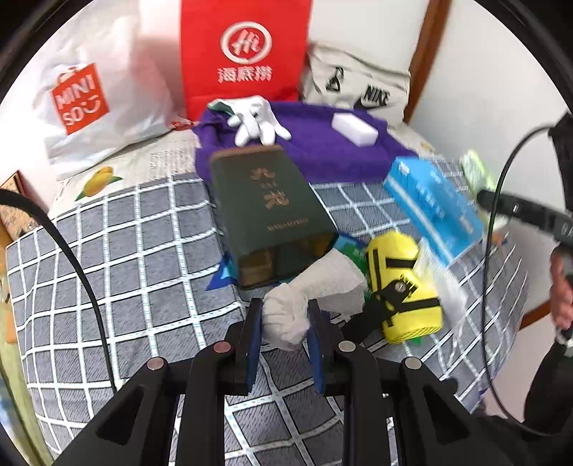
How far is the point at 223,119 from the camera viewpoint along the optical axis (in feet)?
0.887

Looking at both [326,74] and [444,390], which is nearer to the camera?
[444,390]

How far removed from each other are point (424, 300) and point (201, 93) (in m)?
0.457

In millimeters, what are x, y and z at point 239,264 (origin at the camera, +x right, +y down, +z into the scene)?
(-28, 10, 144)

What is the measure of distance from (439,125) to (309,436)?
878mm

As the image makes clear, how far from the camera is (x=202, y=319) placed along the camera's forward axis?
0.162 meters

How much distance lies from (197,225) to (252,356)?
0.542ft

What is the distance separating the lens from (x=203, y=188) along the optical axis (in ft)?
0.767

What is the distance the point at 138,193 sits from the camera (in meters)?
0.207

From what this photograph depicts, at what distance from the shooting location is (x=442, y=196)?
22.3cm

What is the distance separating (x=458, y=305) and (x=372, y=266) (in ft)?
0.469

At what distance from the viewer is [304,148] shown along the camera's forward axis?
12.15 inches

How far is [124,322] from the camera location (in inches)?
5.81

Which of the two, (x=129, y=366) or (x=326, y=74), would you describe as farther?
(x=326, y=74)

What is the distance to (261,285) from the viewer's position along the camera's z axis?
189 millimetres

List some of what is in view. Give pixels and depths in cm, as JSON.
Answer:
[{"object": "white glove", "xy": [315, 290], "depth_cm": 12.5}, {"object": "dark green tin", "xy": [269, 211], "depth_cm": 15.7}, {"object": "yellow pouch", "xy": [403, 283], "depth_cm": 17.8}]

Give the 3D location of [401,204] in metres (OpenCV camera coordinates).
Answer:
(0.171, -0.065, 0.279)

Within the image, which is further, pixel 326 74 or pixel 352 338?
pixel 326 74
